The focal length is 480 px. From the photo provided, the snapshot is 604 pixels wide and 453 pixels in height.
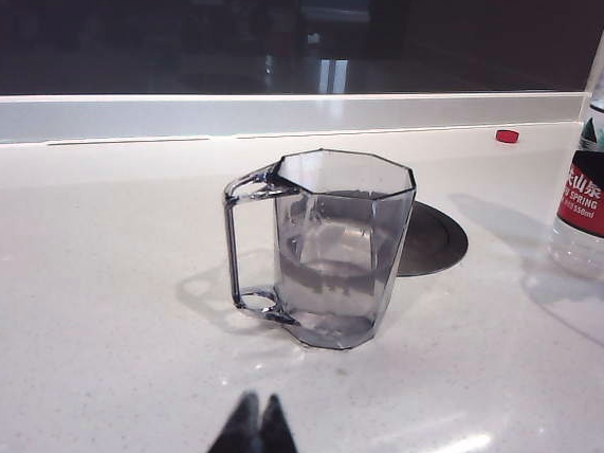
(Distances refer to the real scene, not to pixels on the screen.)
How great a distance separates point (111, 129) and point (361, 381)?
493 millimetres

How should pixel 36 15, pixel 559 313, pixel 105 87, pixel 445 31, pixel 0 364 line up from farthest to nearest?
pixel 445 31 → pixel 105 87 → pixel 36 15 → pixel 559 313 → pixel 0 364

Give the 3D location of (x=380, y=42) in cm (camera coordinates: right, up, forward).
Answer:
(11.7, 27.5, 71.6)

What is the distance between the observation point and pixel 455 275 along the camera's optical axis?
0.377m

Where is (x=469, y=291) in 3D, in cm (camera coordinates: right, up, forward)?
(12.4, -4.8, 35.7)

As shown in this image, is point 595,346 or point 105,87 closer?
point 595,346

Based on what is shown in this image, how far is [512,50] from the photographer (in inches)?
31.71

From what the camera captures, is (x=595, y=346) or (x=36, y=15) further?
(x=36, y=15)

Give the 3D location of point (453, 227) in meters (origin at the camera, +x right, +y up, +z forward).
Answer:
(0.144, 0.000, 0.455)

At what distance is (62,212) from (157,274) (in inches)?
5.56

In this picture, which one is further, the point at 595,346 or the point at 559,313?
the point at 559,313

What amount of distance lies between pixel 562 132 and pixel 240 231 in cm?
66.4

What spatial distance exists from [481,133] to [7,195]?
66.6 centimetres

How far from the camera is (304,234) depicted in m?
0.256

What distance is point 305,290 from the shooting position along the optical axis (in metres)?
0.275

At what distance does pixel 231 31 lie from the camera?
0.635 m

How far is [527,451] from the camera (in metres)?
0.234

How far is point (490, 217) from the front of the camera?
0.483m

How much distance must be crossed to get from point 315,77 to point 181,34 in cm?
19.7

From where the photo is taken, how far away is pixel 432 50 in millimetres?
752

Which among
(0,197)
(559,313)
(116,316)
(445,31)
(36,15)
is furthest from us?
(445,31)

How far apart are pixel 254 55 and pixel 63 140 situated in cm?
27.0

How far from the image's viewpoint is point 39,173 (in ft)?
1.669
